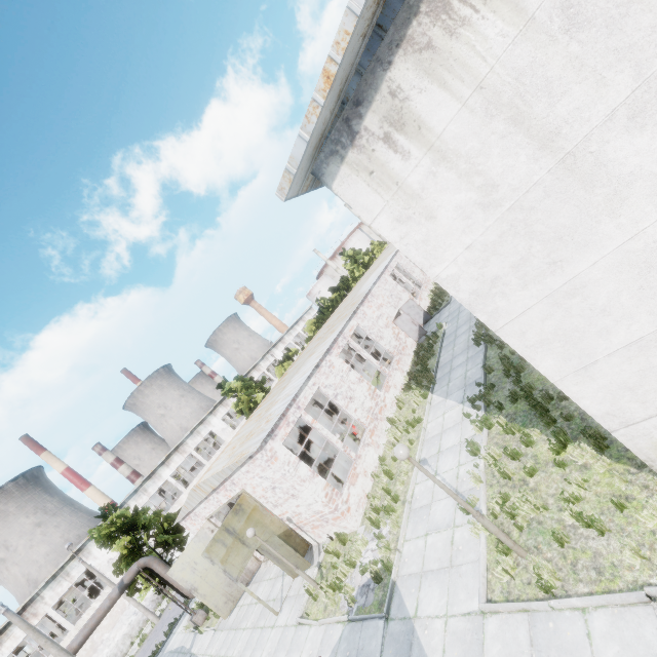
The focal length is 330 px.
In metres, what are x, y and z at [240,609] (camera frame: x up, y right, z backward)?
(-14.04, -4.39, -16.42)

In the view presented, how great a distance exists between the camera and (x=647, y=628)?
15.2ft

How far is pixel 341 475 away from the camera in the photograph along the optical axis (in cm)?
1505

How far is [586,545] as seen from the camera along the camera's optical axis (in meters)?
5.95

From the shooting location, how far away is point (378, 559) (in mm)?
10250

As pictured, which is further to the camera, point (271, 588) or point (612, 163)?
point (271, 588)

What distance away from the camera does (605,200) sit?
13.6ft

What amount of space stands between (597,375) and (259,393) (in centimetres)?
2907

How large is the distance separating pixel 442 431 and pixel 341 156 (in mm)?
10768

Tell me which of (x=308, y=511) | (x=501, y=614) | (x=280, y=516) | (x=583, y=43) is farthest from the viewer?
(x=280, y=516)

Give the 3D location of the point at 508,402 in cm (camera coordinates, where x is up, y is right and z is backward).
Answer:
(-232, 562, -1024)

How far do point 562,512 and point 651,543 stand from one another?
1.34 metres

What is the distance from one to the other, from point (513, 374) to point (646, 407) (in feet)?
20.7

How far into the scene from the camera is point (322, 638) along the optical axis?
10000mm

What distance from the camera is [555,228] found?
14.7ft

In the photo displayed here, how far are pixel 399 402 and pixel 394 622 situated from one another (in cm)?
980

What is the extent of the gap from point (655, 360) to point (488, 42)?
16.1 feet

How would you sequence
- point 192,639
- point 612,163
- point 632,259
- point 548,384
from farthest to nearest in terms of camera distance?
point 192,639 > point 548,384 > point 632,259 > point 612,163

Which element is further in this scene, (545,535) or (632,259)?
(545,535)

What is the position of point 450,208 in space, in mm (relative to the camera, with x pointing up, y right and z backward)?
(1768, 1798, -4855)

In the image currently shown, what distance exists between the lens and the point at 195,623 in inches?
771

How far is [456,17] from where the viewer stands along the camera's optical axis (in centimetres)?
384

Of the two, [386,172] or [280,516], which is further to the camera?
[280,516]
